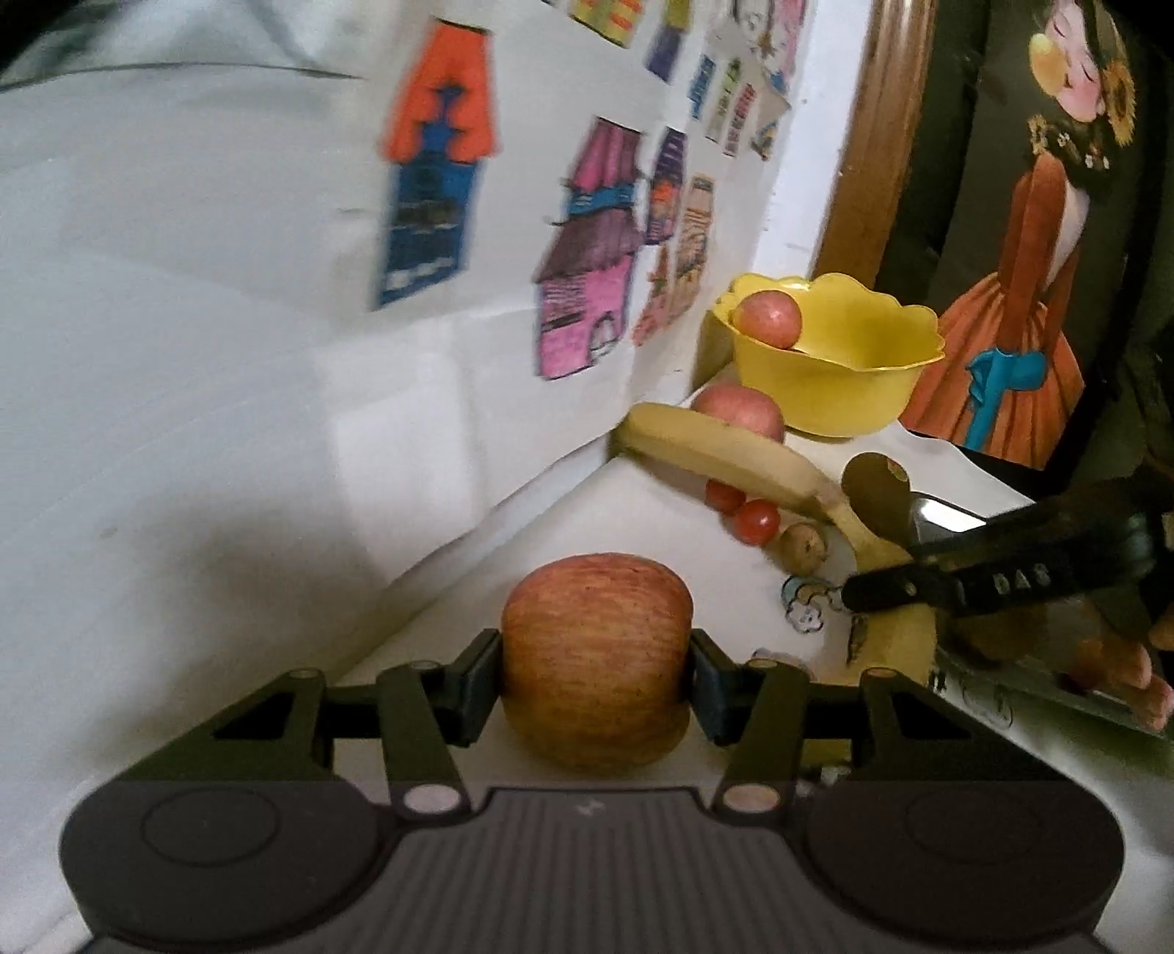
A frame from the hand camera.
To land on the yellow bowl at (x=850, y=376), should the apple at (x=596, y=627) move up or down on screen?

up

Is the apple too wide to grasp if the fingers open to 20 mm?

Yes

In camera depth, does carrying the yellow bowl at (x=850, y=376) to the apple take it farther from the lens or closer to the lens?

closer

